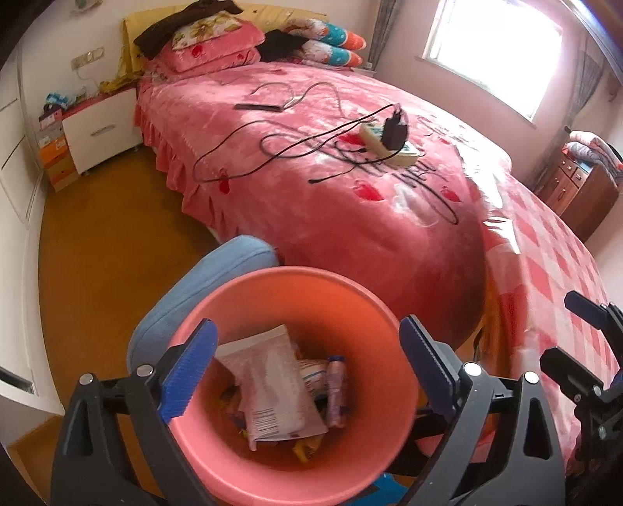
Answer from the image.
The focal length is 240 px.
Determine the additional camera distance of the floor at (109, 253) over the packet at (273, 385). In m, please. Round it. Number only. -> 0.51
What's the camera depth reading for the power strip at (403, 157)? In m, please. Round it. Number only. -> 0.48
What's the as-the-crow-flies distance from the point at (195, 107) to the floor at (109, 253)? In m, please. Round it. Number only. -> 0.67
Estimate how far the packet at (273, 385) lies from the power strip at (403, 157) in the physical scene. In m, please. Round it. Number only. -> 0.51
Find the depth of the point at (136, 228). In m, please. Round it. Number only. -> 0.83
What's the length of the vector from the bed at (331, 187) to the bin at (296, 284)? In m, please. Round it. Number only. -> 0.19
